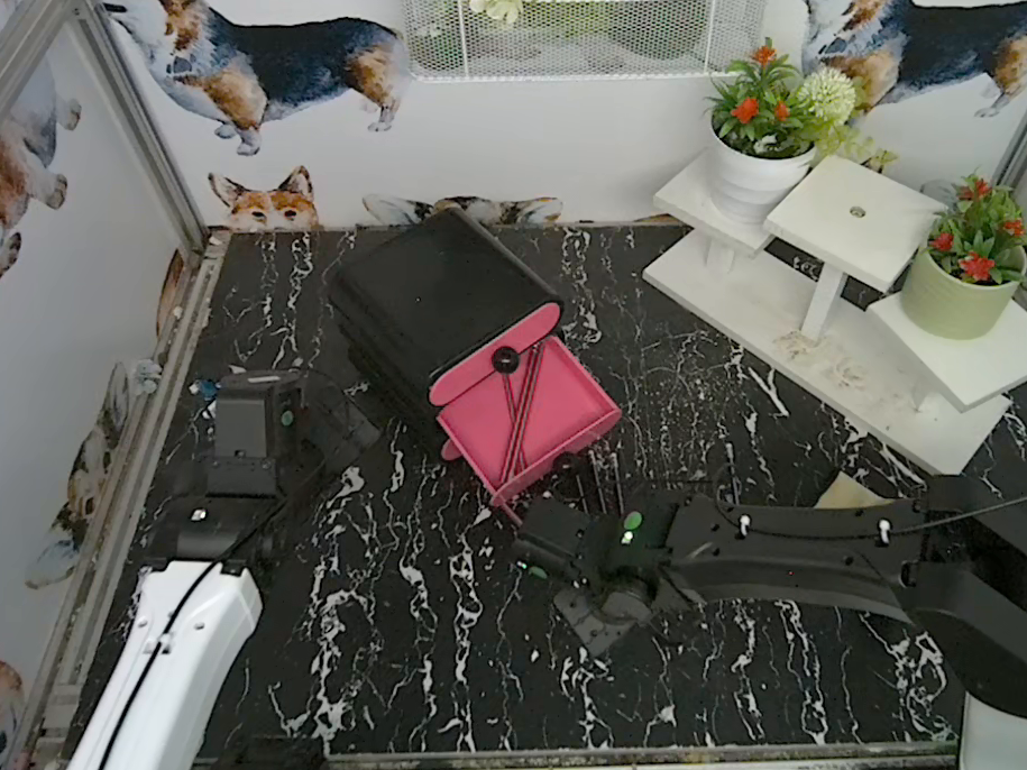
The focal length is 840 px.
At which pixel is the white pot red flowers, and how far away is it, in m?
(768, 122), 0.921 m
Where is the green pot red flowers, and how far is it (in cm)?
(963, 280), 83.5 cm
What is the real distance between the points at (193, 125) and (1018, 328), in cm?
105.0
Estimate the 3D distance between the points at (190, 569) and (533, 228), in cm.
80.2
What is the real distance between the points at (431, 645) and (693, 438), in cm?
38.2
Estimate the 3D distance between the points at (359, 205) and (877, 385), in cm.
76.7
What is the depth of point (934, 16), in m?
1.040
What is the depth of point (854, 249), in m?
0.907
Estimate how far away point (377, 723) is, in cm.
81.1
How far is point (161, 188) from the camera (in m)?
1.158
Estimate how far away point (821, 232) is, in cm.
92.6
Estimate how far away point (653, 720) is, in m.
0.817
